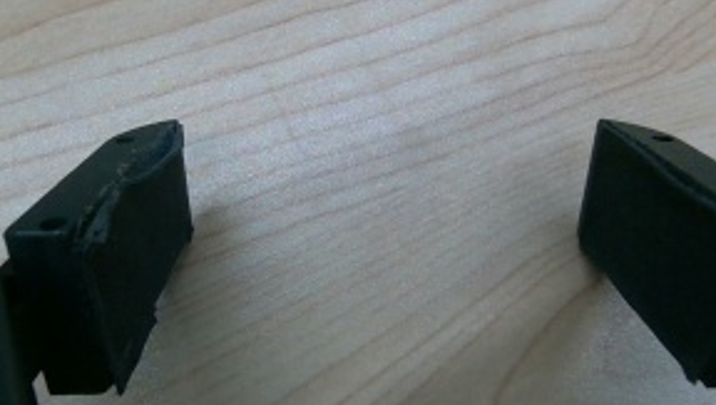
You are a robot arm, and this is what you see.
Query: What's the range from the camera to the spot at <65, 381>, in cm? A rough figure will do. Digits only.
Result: 7
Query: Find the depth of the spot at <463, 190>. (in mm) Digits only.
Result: 109
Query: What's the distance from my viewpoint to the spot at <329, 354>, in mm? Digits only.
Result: 97
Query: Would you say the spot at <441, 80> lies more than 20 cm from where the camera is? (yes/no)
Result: no
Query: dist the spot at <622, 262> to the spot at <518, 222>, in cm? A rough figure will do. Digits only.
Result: 3
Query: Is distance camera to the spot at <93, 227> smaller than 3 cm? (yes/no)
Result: no
